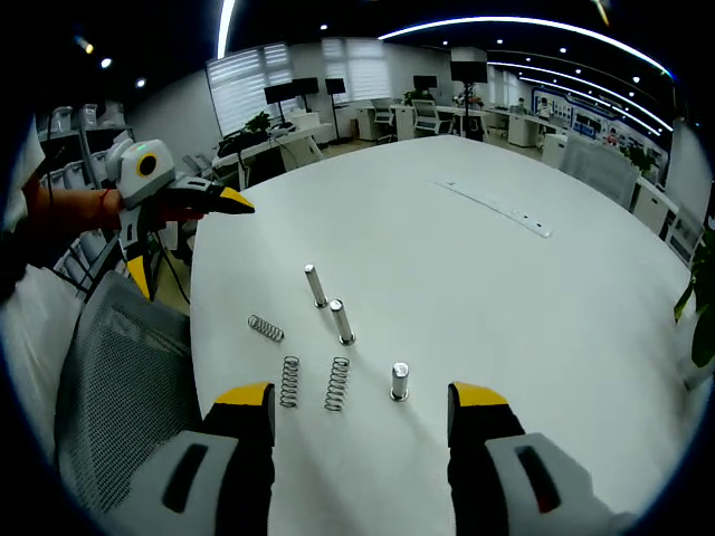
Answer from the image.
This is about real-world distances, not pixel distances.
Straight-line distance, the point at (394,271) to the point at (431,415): 18.9 centimeters.
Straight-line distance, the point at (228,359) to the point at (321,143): 491.0 centimeters.
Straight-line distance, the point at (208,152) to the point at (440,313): 473.5 centimeters.
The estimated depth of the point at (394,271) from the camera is 31.1 centimeters.
